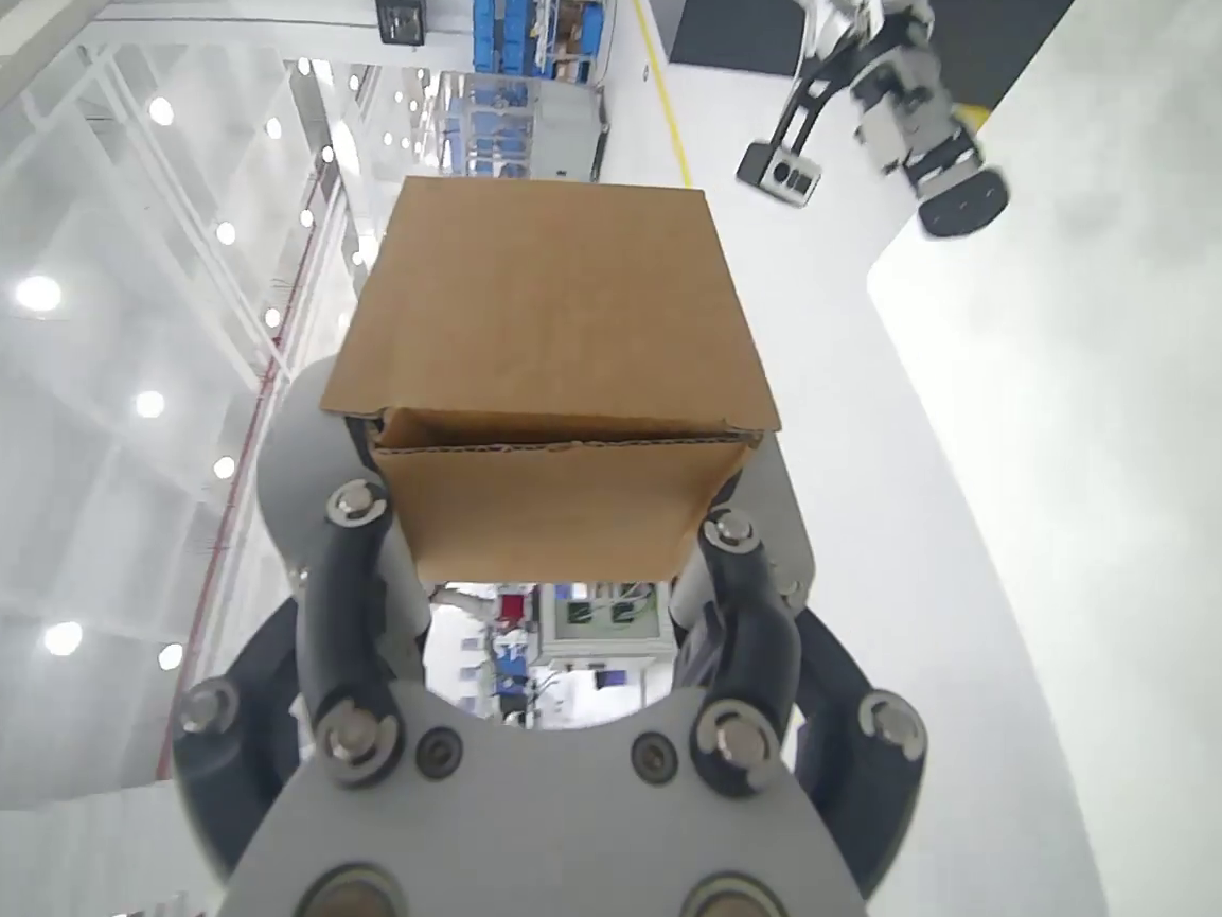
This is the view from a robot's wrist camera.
depth to the carton near (551,323) (centimeters): 10.5
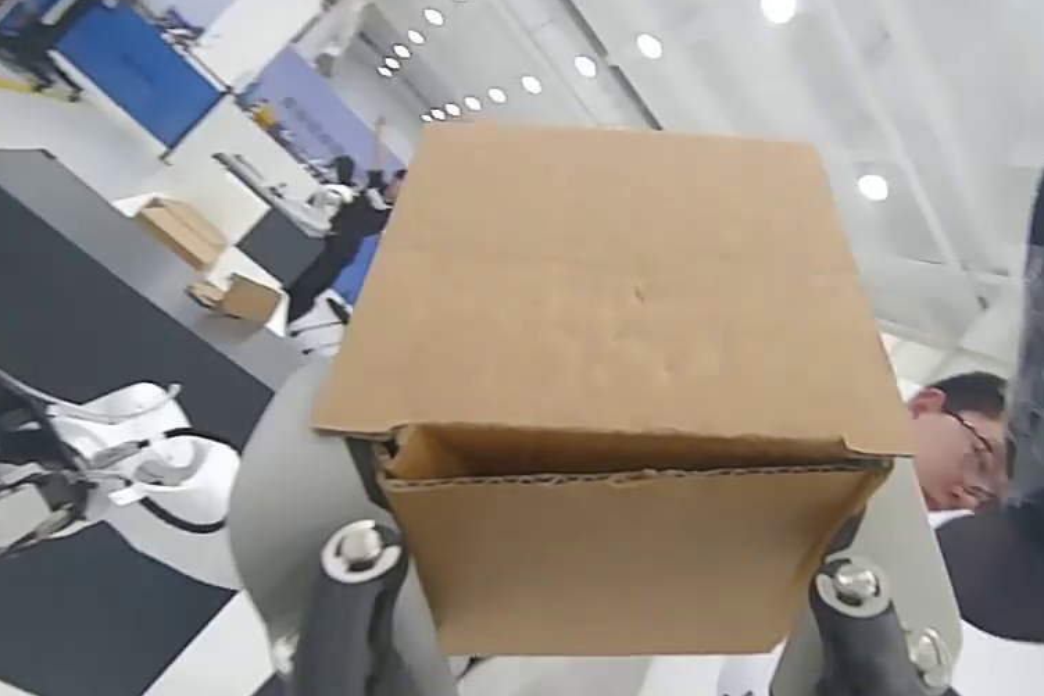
depth to the carton near (605,327) (centimeters): 10.2
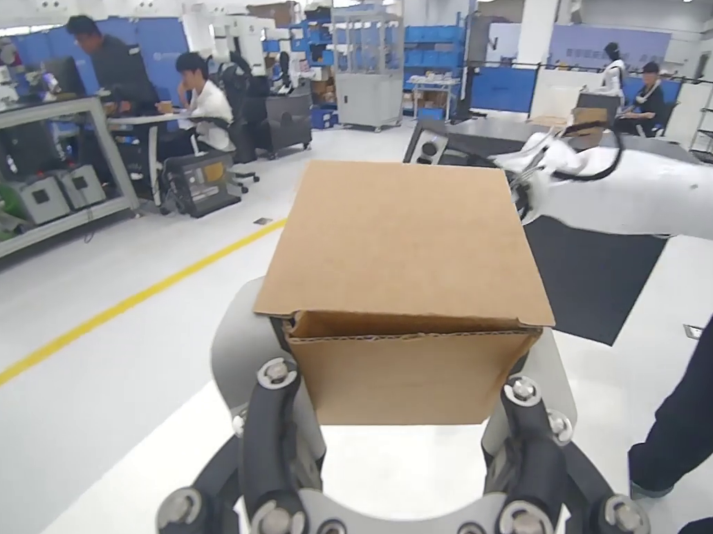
depth to the carton near (397,269) (centimeters): 10.5
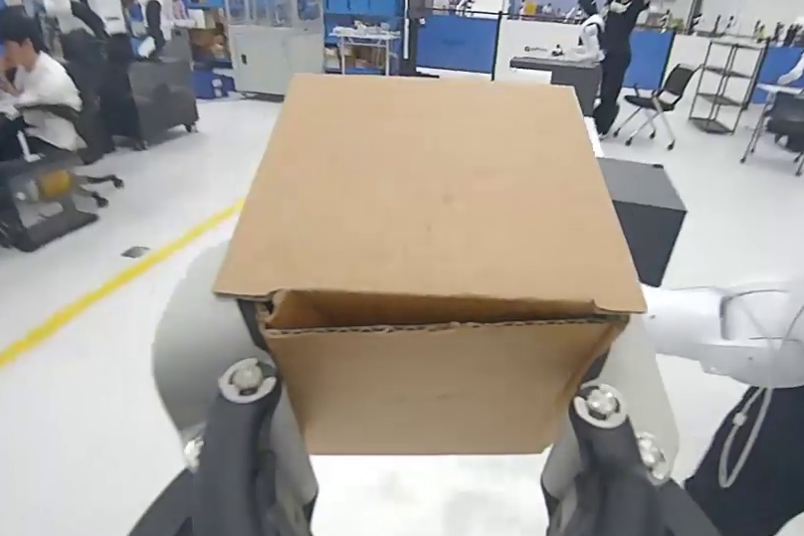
depth to the carton near (426,212) (centimeters): 10.7
